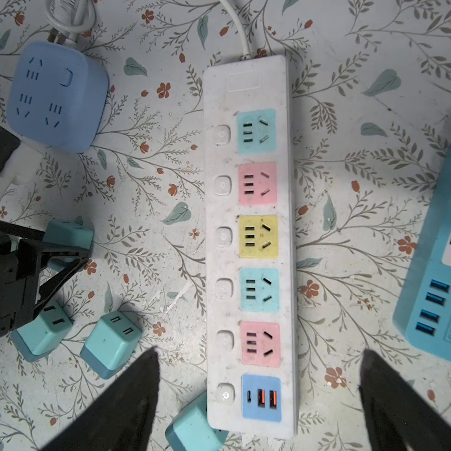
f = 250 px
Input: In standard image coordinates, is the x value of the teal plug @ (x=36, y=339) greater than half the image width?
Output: no
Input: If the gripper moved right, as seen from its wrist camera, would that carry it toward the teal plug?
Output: no
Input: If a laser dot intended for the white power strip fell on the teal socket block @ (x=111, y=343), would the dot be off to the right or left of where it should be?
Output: left
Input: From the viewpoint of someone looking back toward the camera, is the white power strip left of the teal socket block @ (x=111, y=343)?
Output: yes
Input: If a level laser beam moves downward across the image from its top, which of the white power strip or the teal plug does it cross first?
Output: the white power strip
